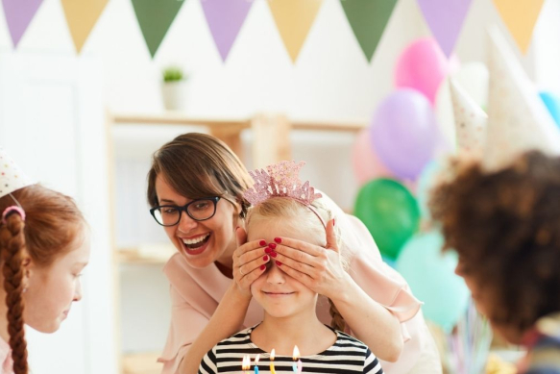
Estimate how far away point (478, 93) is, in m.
3.553
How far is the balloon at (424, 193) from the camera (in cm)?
363.8
